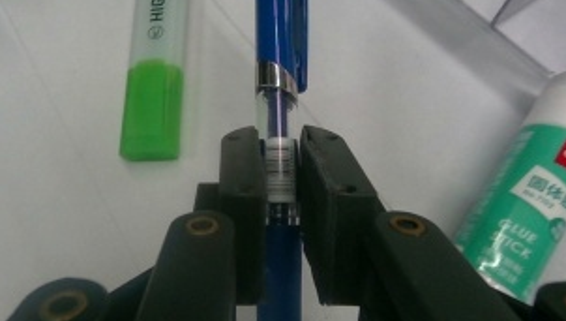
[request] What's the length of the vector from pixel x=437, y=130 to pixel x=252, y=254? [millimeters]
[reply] I'd say 121 mm.
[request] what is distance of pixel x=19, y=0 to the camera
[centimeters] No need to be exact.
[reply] 20 cm.
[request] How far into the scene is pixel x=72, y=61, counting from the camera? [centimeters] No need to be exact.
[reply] Roughly 19 cm.
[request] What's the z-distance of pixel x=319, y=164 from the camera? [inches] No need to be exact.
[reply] Its depth is about 3 in.
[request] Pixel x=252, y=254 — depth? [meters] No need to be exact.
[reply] That's 0.07 m.
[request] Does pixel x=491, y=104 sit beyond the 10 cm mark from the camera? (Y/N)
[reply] Y
